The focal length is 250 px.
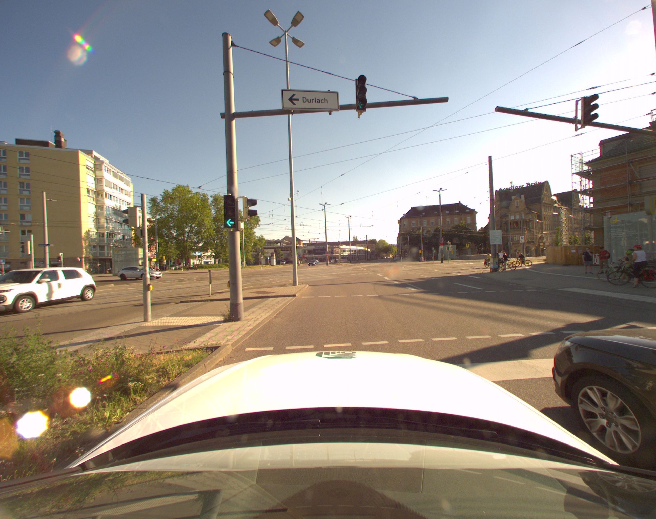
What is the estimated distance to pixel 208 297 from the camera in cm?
1040

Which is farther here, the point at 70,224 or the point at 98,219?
the point at 98,219

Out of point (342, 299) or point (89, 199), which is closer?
point (342, 299)

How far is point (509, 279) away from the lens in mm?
16574

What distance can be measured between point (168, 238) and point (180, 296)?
63195 mm

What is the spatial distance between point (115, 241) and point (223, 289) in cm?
5783

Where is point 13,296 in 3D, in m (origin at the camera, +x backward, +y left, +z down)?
(-8.62, 11.22, 1.34)

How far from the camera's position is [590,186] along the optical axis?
90.5ft

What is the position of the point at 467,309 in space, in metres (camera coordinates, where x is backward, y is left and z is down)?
(-7.34, -4.04, 1.52)

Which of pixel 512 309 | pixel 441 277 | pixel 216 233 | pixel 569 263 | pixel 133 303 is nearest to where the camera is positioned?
pixel 512 309

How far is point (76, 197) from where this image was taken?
148 ft

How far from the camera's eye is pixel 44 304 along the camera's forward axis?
30.7 ft

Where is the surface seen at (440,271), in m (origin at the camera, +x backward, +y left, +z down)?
(-24.57, -10.78, 1.33)

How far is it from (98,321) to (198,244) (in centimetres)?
7223

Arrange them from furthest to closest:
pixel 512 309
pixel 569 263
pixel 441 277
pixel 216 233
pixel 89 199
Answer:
pixel 216 233
pixel 89 199
pixel 569 263
pixel 441 277
pixel 512 309

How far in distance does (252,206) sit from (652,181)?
122 ft

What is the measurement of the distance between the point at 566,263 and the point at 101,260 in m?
76.9

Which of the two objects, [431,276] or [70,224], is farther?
[70,224]

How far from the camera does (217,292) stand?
41.6 ft

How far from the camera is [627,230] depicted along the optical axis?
61.9ft

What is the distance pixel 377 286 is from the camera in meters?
14.1

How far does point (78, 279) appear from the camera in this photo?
10863 millimetres

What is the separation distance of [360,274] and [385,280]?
5.86 metres
